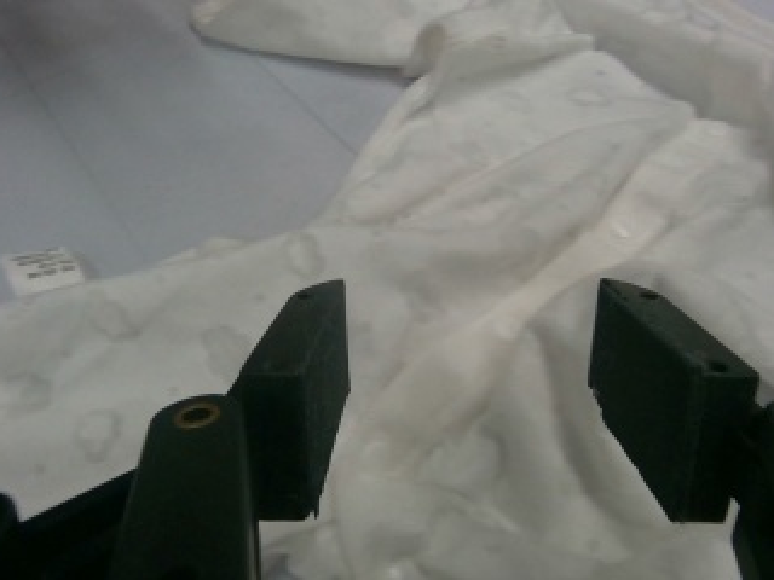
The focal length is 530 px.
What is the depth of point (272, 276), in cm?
16.6
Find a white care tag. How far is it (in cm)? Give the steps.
Pixel: (42, 267)
Opposite edges: (5, 276), (84, 266)
Size in the image = √((84 − 5)² + (276 − 266)²) = 80 px
Actual size ≈ 3.0 cm
Depth = focal length × actual size ÷ size in the image = 530 × 3.0 ÷ 80 = 19.9 cm
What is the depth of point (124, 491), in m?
0.07
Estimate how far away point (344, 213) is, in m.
0.20
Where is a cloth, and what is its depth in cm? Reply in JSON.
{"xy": [540, 206], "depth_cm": 18.9}
